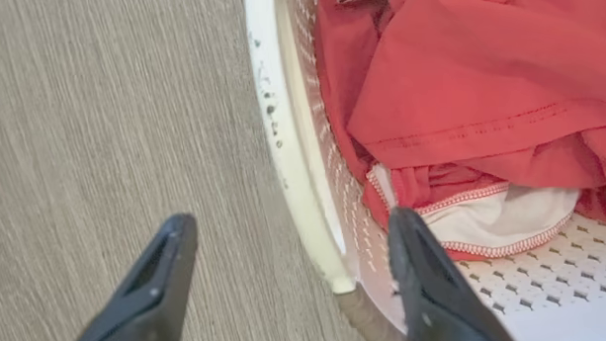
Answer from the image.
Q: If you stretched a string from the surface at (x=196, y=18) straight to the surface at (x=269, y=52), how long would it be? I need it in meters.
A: roughly 0.168 m
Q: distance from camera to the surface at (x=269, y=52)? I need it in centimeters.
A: roughly 15.9 cm
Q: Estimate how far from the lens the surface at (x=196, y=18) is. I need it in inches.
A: roughly 12.1 in
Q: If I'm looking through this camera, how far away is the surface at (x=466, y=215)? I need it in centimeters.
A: roughly 25.9 cm
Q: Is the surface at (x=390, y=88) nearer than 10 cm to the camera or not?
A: no
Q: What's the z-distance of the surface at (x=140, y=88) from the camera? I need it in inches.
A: roughly 12.3 in
